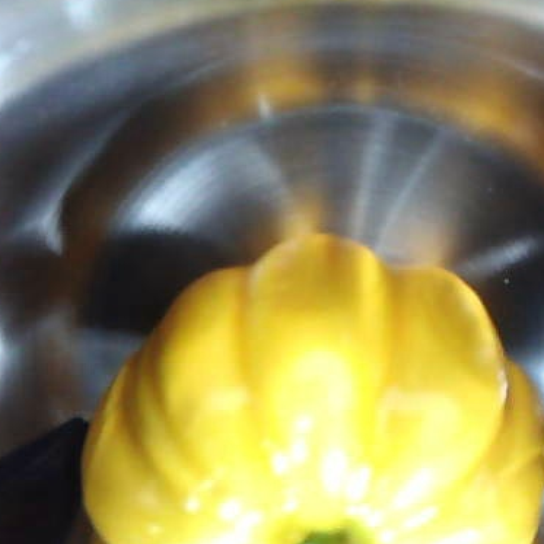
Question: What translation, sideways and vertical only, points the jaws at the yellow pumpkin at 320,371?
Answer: left by 0.001 metres, then up by 0.029 metres

